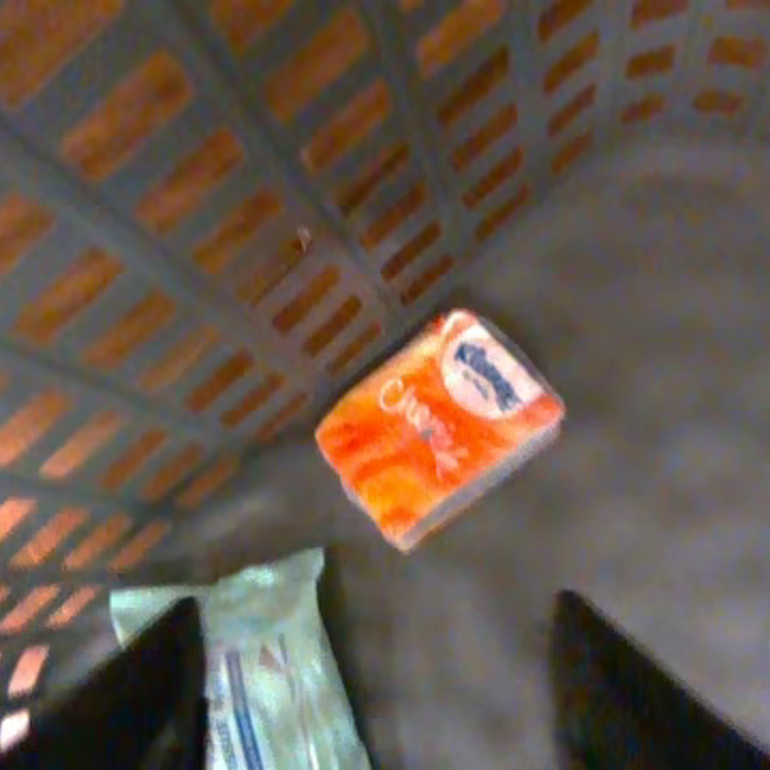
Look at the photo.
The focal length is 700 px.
Prompt: What's the approach distance from the fingertips to the packet @ (450,416)? Give it in m. Number only.
Response: 0.13

Prompt: Which way should I jog the tool to line it up with the packet @ (450,416), left or right?
Response: right

